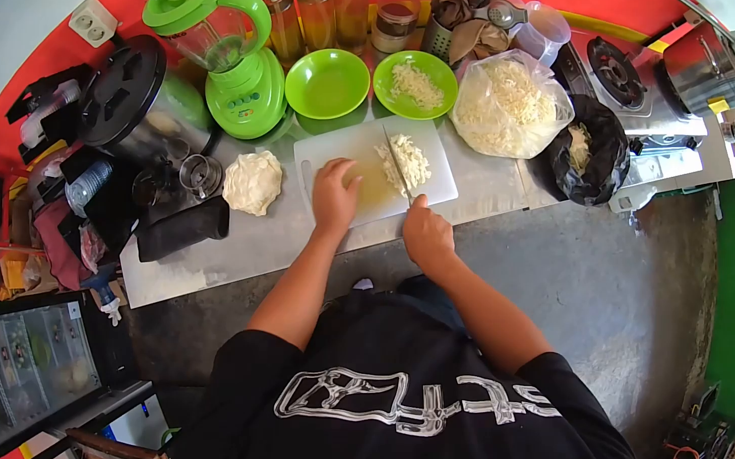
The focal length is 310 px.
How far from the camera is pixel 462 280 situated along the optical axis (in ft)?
1.453

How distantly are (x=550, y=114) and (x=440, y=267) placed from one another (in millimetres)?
403

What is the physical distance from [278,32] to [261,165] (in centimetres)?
27.6

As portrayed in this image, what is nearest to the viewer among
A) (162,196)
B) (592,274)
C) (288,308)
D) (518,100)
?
(288,308)

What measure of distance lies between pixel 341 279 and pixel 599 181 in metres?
1.062

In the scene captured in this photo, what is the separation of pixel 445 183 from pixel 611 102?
52.4 cm

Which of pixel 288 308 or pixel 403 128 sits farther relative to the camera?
pixel 403 128

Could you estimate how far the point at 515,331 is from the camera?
0.373 meters

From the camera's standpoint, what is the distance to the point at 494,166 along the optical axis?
0.657m

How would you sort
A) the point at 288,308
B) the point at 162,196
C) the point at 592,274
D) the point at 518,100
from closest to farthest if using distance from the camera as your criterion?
the point at 288,308 → the point at 518,100 → the point at 162,196 → the point at 592,274

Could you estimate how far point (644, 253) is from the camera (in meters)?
1.384

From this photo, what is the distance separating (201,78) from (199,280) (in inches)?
17.03

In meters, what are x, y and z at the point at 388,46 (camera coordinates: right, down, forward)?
(0.044, -0.432, 0.633)

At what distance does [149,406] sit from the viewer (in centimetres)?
116.4

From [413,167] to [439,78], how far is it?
0.213 metres

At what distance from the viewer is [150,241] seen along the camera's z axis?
587 millimetres

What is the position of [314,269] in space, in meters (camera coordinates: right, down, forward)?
(-0.082, 0.062, 0.473)

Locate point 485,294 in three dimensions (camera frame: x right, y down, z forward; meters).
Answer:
(0.171, 0.093, 0.417)

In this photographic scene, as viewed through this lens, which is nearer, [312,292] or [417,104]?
[312,292]

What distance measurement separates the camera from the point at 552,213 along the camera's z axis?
55.08 inches

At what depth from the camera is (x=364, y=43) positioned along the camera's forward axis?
614mm

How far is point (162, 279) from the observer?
59.1 cm

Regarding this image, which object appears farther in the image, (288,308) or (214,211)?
(214,211)
